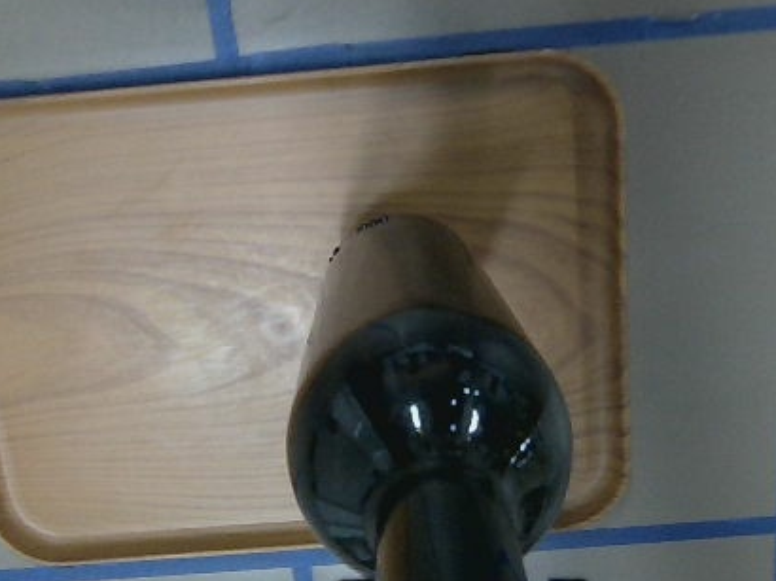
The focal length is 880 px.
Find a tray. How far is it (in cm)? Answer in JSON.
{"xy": [125, 245], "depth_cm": 39.1}
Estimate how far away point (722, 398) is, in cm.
41.1
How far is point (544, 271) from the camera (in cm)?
39.2
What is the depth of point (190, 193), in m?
0.38
